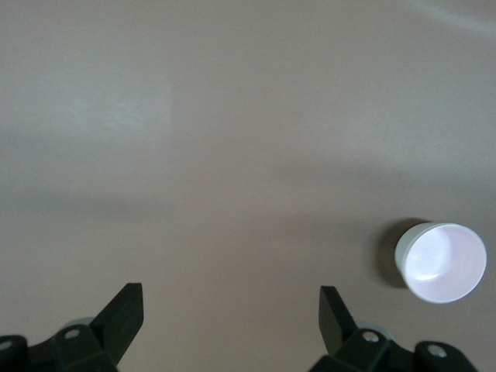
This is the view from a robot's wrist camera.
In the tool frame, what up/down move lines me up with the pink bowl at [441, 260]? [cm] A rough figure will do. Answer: The gripper should go 7cm down.
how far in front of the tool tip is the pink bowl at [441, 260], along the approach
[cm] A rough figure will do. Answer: 29cm forward.
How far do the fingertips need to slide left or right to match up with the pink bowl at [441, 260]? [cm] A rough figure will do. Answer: My estimate is 31cm right.
